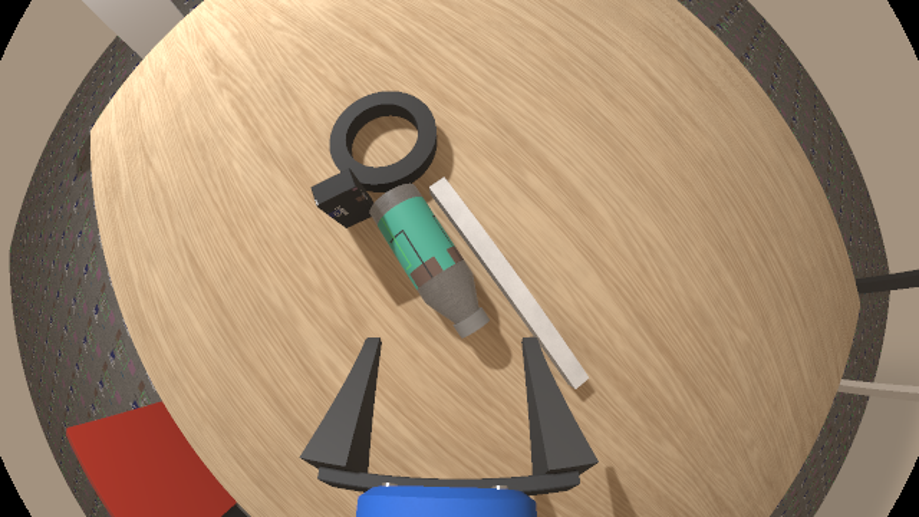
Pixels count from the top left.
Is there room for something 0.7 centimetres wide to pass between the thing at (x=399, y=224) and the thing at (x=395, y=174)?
yes
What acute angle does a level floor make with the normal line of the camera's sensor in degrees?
82
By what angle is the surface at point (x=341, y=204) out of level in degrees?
90
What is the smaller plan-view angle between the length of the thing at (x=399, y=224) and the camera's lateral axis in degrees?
57
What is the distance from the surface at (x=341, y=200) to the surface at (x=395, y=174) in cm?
7.0
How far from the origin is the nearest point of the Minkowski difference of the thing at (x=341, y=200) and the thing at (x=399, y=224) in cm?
0.5
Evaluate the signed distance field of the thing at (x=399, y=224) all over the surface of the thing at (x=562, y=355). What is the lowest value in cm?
1.1
